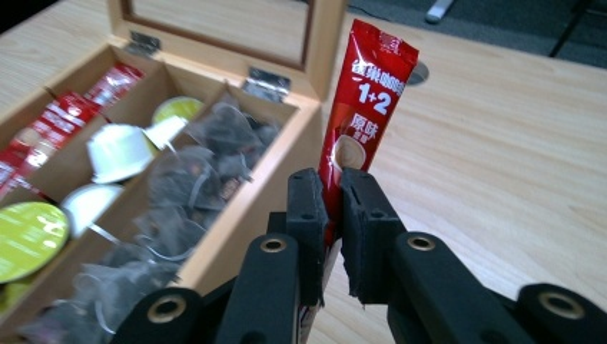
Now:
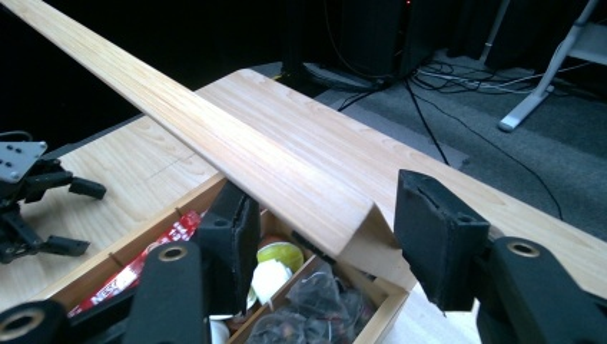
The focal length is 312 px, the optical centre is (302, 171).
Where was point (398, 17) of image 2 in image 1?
out of view
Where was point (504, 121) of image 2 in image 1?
[431, 12]
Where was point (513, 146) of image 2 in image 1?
[442, 36]
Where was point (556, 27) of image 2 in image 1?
out of view
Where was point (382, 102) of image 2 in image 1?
hidden
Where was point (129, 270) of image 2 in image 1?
[1, 163]
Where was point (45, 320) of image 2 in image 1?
on the gripper
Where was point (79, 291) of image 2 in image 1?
out of view
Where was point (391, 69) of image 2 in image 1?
out of view
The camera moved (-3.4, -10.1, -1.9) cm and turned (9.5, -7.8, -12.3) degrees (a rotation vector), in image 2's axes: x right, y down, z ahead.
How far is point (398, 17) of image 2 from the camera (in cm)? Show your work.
Same point in image 1: out of view, so can't triangulate
Estimated depth ≈ 140.2 cm
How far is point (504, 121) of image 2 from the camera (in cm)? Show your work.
Same point in image 1: (431, 12)
Lens distortion: small
With the camera's turn undone = (431, 12) rotated by (-9.5, 7.8, 12.3) degrees = (501, 98)
Shift in y = 98 − 121 = -23 px
Pixels from centre = 98 − 171 = -73 px
Depth = (focal length × move down − pixels from centre × move ahead) / shift = (312 × (-10.1) − (-73) × (-1.9)) / (-23) = (-3151.2 − 138.7) / (-23) = -3289.9 / (-23) = 143.0 cm
